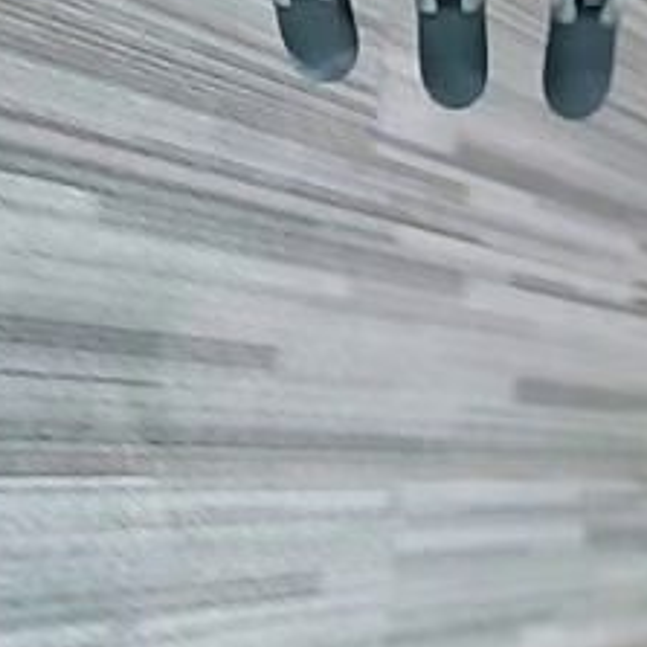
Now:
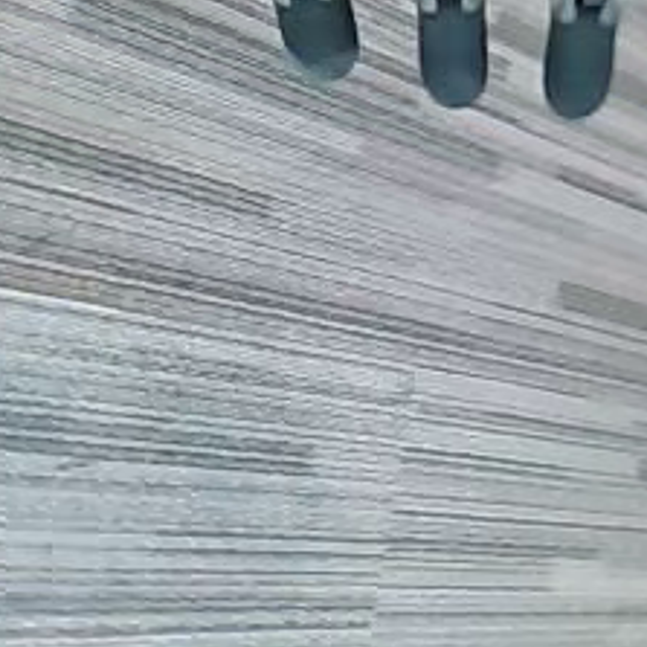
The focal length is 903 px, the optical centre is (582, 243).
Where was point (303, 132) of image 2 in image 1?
[300, 282]
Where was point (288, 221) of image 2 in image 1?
[291, 368]
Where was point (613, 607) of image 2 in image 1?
out of view
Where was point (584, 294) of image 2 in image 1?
[536, 386]
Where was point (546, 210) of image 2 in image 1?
[503, 316]
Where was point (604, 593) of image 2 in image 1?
out of view
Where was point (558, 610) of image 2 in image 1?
out of view
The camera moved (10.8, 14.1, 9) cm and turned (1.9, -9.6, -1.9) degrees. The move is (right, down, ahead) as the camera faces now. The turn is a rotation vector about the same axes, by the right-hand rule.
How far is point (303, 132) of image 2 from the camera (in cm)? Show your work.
In image 1: (300, 282)
Lens distortion: small
Corrected for the turn = (300, 282) rotated by (-1.9, 9.6, 1.9) degrees = (457, 304)
Parallax in y = 304 - 132 = 172 px
Pixels from centre = 304 - 243 = 61 px
Depth = (focal length × move down - pixels from centre × move ahead) / parallax = (903 × 14.1 - 61 × 9) / 172 = (12732.3 - 549) / 172 = 12183.3 / 172 = 70.8 cm
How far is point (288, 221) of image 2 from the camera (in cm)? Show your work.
In image 1: (291, 368)
Lens distortion: small
Corrected for the turn = (291, 368) rotated by (-1.9, 9.6, 1.9) degrees = (446, 386)
Parallax in y = 386 - 221 = 165 px
Pixels from centre = 386 - 243 = 143 px
Depth = (focal length × move down - pixels from centre × move ahead) / parallax = (903 × 14.1 - 143 × 9) / 165 = (12732.3 - 1287) / 165 = 11445.3 / 165 = 69.4 cm
